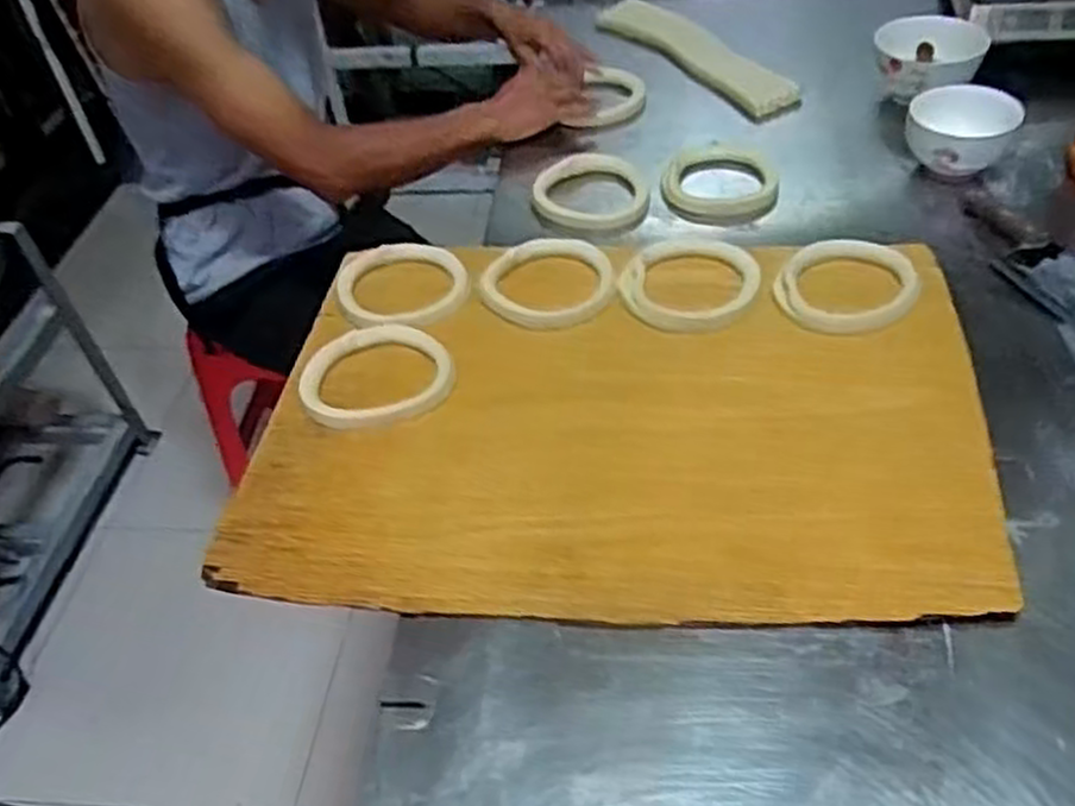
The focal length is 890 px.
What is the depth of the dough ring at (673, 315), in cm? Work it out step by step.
Edges: (617, 285), (761, 285)
True size ~ 16.3 cm
Size in pixels = 761 - 617 = 144 px
Distance = focal length * true size / size in pixels = 890 * 16.3 / 144 = 100.7 cm
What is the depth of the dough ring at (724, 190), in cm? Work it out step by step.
Edges: (660, 185), (778, 185)
True size ~ 15.4 cm
Size in pixels = 778 - 660 = 118 px
Distance = focal length * true size / size in pixels = 890 * 15.4 / 118 = 116.2 cm
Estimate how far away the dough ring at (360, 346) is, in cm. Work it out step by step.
Edges: (297, 389), (454, 364)
True size ~ 16.6 cm
Size in pixels = sqrt((454 - 297)**2 + (389 - 364)**2) = 159 px
Distance = focal length * true size / size in pixels = 890 * 16.6 / 159 = 92.9 cm
